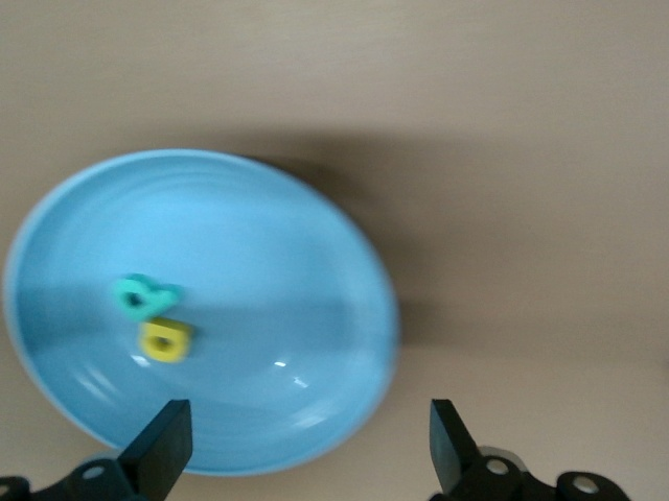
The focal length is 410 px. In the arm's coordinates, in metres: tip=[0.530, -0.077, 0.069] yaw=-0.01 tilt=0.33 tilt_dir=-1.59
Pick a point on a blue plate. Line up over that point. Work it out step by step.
Blue plate: at (272, 261)
Going straight down, the gripper lands at: (319, 317)
Offset right in the image ≈ -0.023 m
Offset up in the image ≈ 0.033 m
Image right, in the arm's axes = (cos(yaw), sin(yaw)) = (cos(-0.01), sin(-0.01)) = (1.000, -0.010)
Image up, in the arm's axes = (-sin(yaw), cos(yaw)) = (0.010, 1.000)
Move = offset right · image right + offset up · image up = -0.023 · (1.000, -0.010) + 0.033 · (0.010, 1.000) = (-0.023, 0.033) m
New position = tip + move = (0.530, -0.077) + (-0.023, 0.033) = (0.507, -0.044) m
Length of the move = √((-0.023)² + 0.033²) = 0.040 m
Lined up before moving (within 0.02 m)? 0.040 ≥ 0.02, so no
